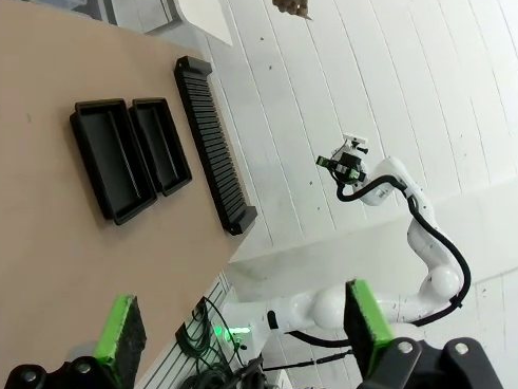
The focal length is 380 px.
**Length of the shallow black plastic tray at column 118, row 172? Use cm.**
I'd guess 18.9 cm.

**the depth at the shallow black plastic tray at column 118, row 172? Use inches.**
Maybe 24.0 in.

